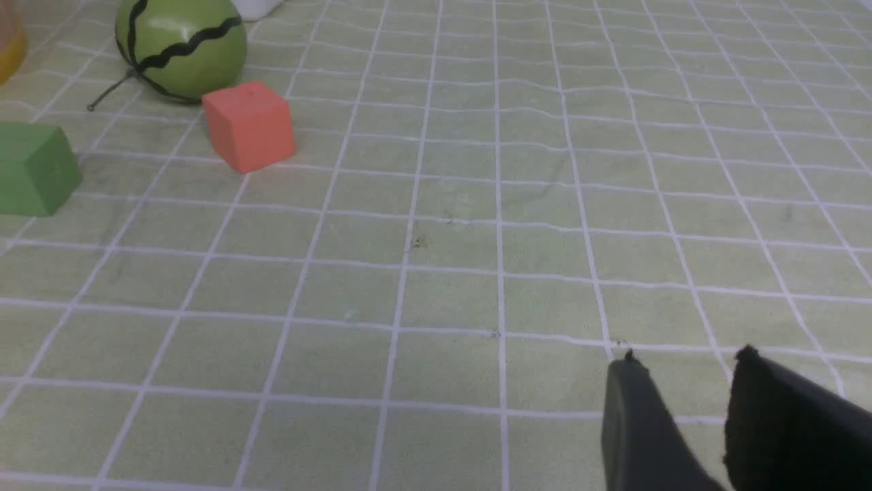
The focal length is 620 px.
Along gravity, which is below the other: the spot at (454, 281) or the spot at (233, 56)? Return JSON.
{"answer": "spot at (454, 281)"}
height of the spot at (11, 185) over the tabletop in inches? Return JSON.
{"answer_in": 0.8}
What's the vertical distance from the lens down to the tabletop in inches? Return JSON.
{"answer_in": 9.1}
